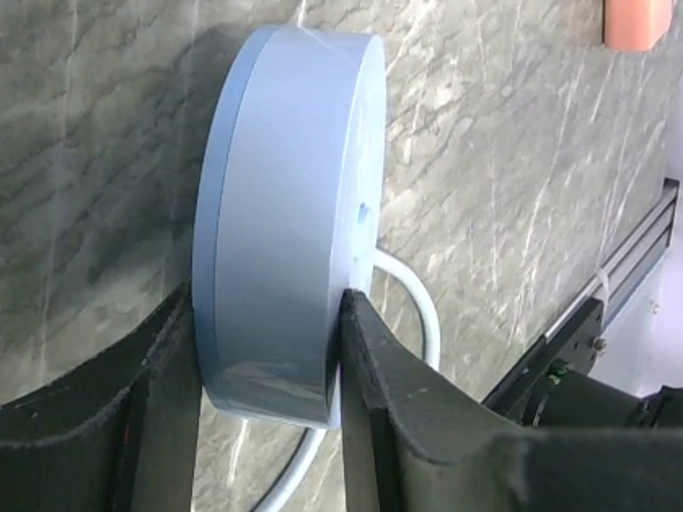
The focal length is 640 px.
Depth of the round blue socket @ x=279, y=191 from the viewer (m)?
The round blue socket @ x=279, y=191 sits about 0.120 m away.
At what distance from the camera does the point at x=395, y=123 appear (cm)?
24.8 cm, roughly.
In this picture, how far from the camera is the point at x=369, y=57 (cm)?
The point at x=369, y=57 sits about 14.6 cm away.
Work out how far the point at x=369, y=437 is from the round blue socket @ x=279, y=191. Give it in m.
They're about 0.053 m apart.
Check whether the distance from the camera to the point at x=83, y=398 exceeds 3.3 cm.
yes
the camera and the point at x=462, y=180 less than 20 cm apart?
no
